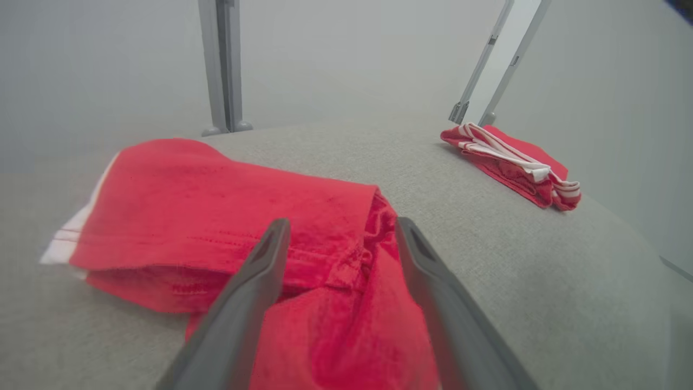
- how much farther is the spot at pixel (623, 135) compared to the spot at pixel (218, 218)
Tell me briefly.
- Something like 20.4 inches.
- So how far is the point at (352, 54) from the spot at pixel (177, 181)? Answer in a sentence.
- I'd say 26.6 inches.
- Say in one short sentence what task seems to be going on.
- The gripper seems to be handling or folding a piece of red fabric.
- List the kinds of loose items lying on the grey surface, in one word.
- Cloths
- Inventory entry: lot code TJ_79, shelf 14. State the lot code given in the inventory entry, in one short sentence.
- The lot code is TJ_79.
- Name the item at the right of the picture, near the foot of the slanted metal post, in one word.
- Cloth
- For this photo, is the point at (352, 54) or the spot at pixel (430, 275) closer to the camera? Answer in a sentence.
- That's the spot at pixel (430, 275).
